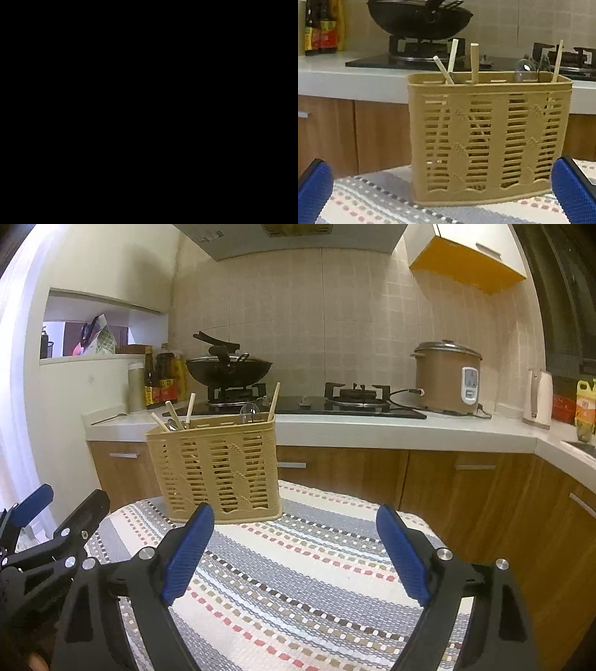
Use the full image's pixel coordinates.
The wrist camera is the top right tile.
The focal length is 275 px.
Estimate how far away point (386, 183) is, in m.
0.340
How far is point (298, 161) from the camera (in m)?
0.563
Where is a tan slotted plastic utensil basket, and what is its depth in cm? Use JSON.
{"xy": [489, 137], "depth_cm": 28.2}
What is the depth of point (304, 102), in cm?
52.4
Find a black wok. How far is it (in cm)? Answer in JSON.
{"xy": [421, 17], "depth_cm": 65.6}
